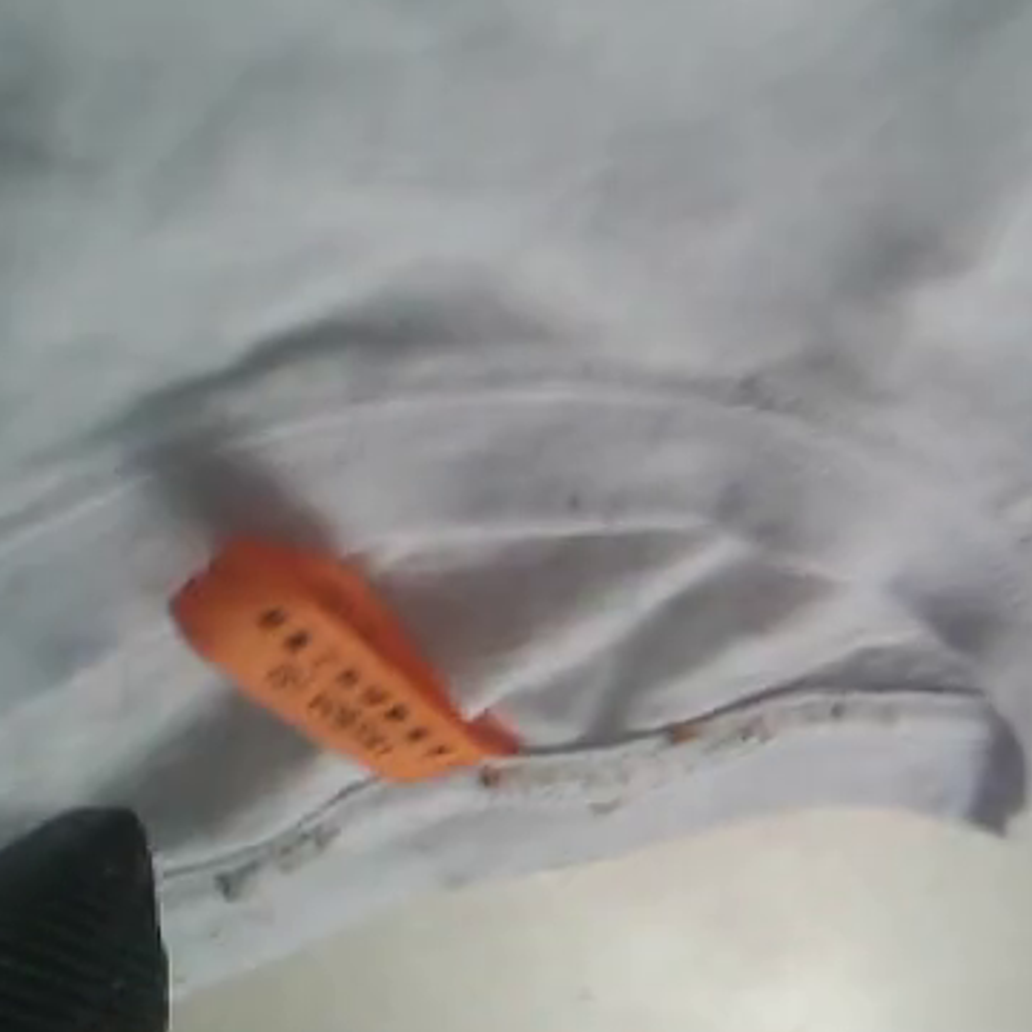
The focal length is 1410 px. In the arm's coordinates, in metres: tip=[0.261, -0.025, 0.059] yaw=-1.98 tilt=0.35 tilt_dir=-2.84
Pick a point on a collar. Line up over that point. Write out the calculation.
Collar: at (660, 758)
Going straight down, the gripper lands at: (592, 476)
Gap right in the picture ≈ 0.009 m
Gap up in the picture ≈ -0.047 m
Picture right, in the arm's axes = (cos(yaw), sin(yaw)) = (cos(-1.98), sin(-1.98)) = (-0.398, -0.917)
Picture up, in the arm's axes = (-sin(yaw), cos(yaw)) = (0.917, -0.398)
Move = gap right × picture right + gap up × picture up = 0.009 × (-0.398, -0.917) + (-0.047) × (0.917, -0.398) = (-0.047, 0.010) m
Goal = tip + move = (0.261, -0.025) + (-0.047, 0.010) = (0.214, -0.015) m
Length of the move = √((-0.047)² + 0.010²) = 0.048 m
Lined up to begin with (within 0.02 m)? 0.048 ≥ 0.02, so no
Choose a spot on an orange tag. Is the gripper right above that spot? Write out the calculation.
Orange tag: at (328, 660)
Going straight down, the gripper lands at: (592, 476)
Gap right in the picture ≈ -0.034 m
Gap up in the picture ≈ -0.016 m
Picture right, in the arm's axes = (cos(yaw), sin(yaw)) = (cos(-1.98), sin(-1.98)) = (-0.398, -0.917)
Picture up, in the arm's axes = (-sin(yaw), cos(yaw)) = (0.917, -0.398)
Move = gap right × picture right + gap up × picture up = -0.034 × (-0.398, -0.917) + (-0.016) × (0.917, -0.398) = (-0.001, 0.038) m
Goal = tip + move = (0.261, -0.025) + (-0.001, 0.038) = (0.260, 0.013) m
Length of the move = √((-0.001)² + 0.038²) = 0.038 m
Lined up (within 0.02 m)? 0.038 ≥ 0.02, so no
